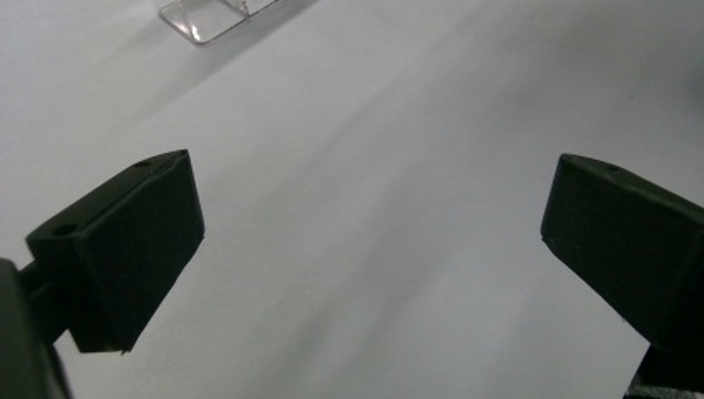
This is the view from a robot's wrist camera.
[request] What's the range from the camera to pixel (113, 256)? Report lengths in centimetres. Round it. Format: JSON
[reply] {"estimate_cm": 6}
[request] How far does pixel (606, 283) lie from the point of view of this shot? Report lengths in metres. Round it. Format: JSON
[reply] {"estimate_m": 0.08}
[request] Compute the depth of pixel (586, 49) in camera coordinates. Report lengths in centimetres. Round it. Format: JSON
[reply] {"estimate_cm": 25}
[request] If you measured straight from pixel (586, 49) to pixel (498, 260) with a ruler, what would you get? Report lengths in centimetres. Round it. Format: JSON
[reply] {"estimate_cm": 18}
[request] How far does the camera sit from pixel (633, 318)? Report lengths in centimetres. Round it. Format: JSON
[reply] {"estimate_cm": 7}
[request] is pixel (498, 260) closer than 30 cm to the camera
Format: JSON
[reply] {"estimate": true}
